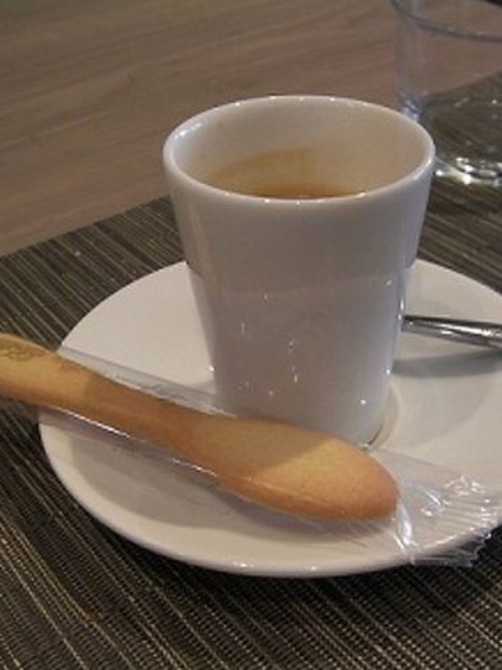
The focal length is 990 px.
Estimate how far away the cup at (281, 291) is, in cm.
23.4
